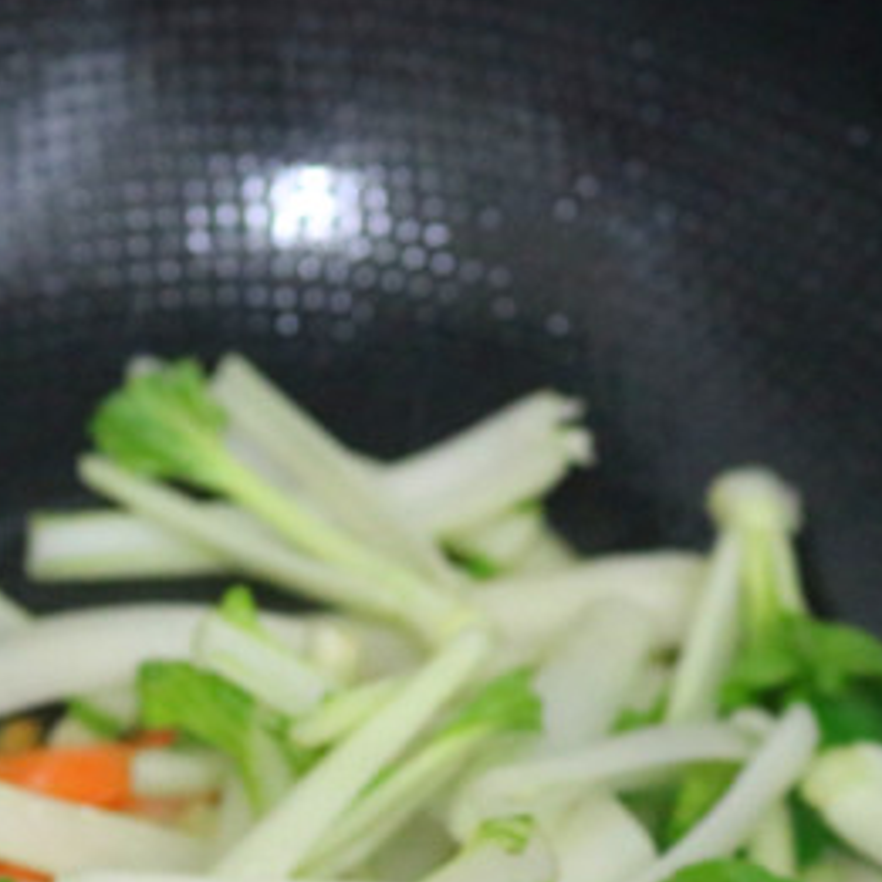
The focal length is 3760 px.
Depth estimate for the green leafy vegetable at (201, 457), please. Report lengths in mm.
About 580 mm from the camera.
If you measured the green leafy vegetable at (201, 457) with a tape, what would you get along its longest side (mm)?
I'd guess 64 mm.
